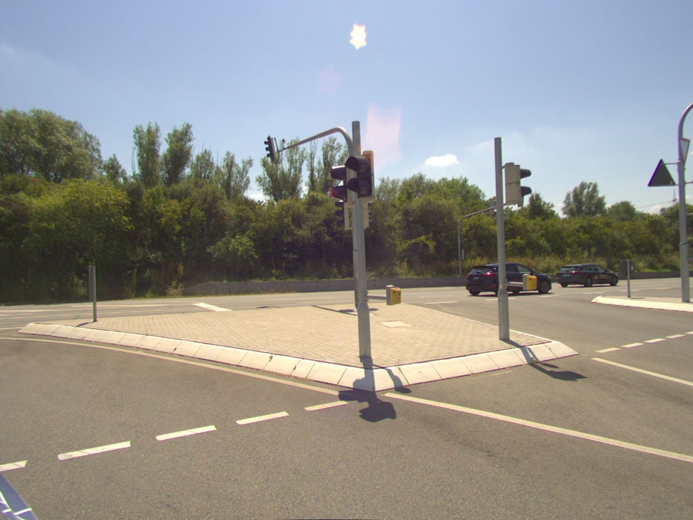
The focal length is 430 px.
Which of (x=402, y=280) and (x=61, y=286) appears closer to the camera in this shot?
(x=61, y=286)

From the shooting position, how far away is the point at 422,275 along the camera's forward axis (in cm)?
3746

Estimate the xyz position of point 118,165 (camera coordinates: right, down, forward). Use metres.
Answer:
(-21.37, -8.59, 39.72)

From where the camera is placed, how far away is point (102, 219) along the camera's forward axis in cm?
2516

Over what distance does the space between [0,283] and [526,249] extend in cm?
4728

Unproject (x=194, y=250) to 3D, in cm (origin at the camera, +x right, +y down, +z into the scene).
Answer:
(-1093, -67, 3073)

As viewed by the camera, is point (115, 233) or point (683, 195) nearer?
point (683, 195)

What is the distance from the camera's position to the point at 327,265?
35.2m

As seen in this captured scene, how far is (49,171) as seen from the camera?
3436 centimetres

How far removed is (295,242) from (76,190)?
14939mm

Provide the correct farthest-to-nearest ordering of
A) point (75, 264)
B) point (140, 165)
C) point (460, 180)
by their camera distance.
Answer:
point (460, 180), point (140, 165), point (75, 264)

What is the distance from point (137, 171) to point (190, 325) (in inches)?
1423

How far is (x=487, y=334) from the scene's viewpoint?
7667 mm

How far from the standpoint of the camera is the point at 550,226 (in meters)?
50.5

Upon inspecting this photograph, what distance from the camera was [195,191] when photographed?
33.6 metres

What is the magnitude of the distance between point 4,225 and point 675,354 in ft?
107

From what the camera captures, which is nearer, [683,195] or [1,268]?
[683,195]

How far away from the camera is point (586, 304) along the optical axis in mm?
14356

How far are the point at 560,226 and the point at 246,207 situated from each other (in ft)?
117

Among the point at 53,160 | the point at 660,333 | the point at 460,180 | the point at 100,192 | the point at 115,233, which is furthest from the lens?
the point at 460,180

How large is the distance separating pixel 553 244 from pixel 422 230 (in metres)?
18.7

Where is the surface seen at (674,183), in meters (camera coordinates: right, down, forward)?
(8.96, -2.02, 12.16)

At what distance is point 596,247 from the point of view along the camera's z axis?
5320 cm
